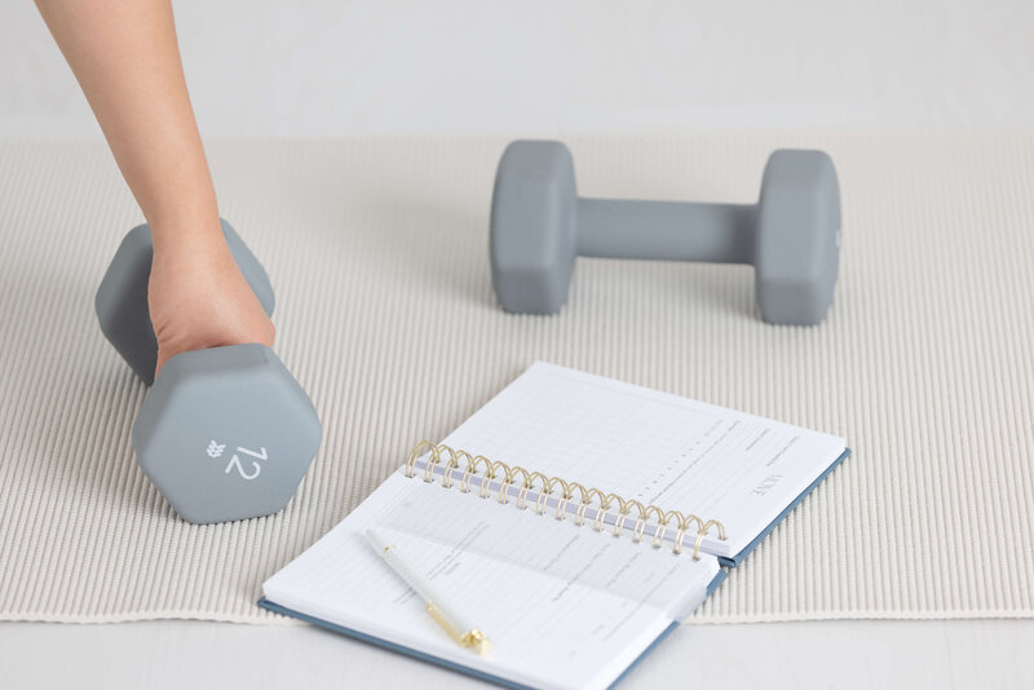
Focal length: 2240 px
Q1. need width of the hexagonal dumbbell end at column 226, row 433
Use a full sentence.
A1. The hexagonal dumbbell end at column 226, row 433 is roughly 0.3 feet across.

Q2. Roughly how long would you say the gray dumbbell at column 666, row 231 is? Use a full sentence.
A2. The true length of the gray dumbbell at column 666, row 231, not its pixel size, is 0.7 feet.

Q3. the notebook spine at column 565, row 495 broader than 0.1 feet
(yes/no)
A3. No

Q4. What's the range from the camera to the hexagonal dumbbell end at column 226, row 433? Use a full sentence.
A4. In camera coordinates, the hexagonal dumbbell end at column 226, row 433 has a depth of 3.9 feet.

